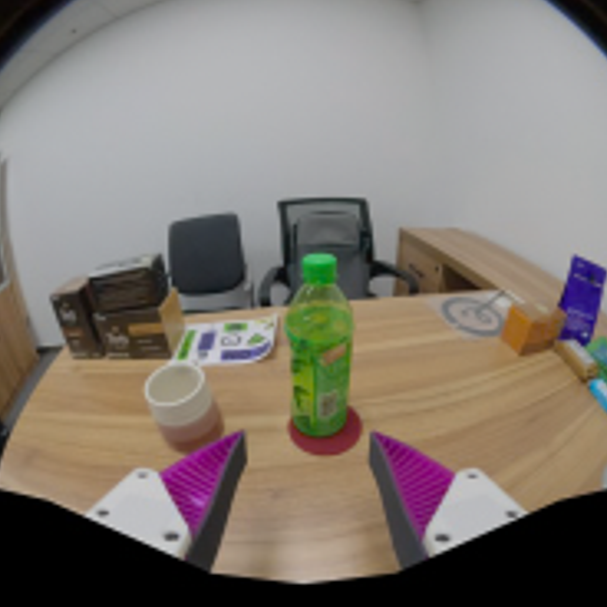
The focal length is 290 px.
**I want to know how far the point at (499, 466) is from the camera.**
9 inches

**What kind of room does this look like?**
It looks like an office with white walls, a wooden desk and chairs.

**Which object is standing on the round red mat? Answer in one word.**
Bottle

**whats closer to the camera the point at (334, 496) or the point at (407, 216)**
the point at (334, 496)

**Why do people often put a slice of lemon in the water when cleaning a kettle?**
The acid in lemon helps dissolve the limescale that builds up inside.

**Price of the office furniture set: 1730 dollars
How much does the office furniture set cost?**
1730 dollars

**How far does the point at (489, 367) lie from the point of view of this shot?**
15 inches

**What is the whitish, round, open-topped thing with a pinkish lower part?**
It is a cup.

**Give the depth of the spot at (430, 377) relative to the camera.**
15 inches

